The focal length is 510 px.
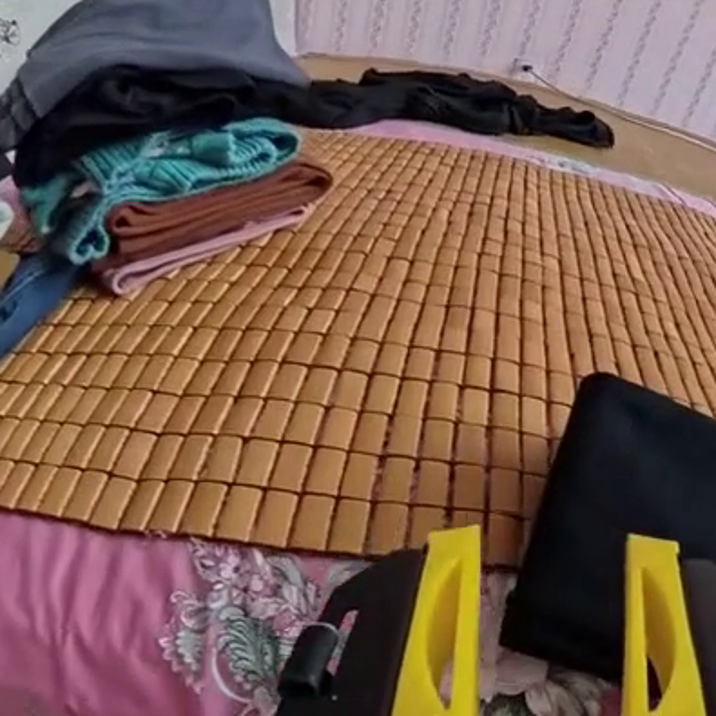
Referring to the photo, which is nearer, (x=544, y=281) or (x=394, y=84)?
(x=544, y=281)

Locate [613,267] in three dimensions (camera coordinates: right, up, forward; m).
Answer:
(0.368, 0.155, 0.718)

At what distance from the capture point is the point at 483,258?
684 mm

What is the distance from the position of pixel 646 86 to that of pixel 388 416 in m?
2.226

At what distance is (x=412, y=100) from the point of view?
1.244 metres

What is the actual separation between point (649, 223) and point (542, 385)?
24.81 inches

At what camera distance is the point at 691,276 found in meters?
0.735

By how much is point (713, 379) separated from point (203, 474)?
55.9 centimetres

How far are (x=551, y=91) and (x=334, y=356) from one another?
1.938 meters

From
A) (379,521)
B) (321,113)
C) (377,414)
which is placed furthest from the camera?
(321,113)

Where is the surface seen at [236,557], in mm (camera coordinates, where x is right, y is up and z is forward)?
(-93, -133, 353)

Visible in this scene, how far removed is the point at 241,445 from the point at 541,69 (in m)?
2.215

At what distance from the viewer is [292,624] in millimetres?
311

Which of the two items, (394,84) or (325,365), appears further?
(394,84)

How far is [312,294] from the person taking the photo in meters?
0.604

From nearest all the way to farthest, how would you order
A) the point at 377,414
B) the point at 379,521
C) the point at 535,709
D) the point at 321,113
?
the point at 535,709
the point at 379,521
the point at 377,414
the point at 321,113

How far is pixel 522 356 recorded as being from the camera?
0.514 m

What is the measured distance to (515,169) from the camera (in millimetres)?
1012

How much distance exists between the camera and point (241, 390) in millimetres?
478

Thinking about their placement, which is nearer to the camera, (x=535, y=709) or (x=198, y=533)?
(x=535, y=709)

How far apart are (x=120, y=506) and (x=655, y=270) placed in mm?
774

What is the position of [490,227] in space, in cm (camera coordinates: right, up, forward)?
(18.5, 20.2, 76.8)

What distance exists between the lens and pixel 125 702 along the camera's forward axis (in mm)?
299
